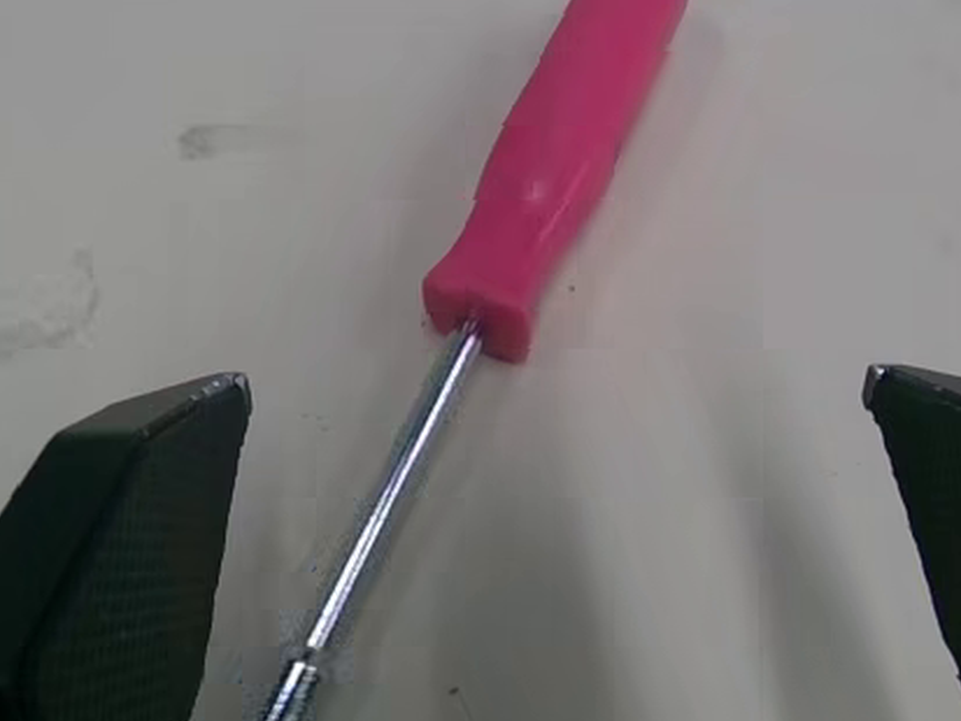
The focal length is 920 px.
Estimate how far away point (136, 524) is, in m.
0.070
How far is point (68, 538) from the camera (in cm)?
6.4
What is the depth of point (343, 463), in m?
0.141
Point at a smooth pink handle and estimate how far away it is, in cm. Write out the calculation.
Pixel: (545, 177)
Edge pixels: (506, 119), (611, 170)
Size in pixels = sqrt((611 - 506)^2 + (170 - 119)^2) = 117 px
Physical size ≈ 2.0 cm
Distance = focal length * physical size / size in pixels = 920 * 2.0 / 117 = 15.7 cm
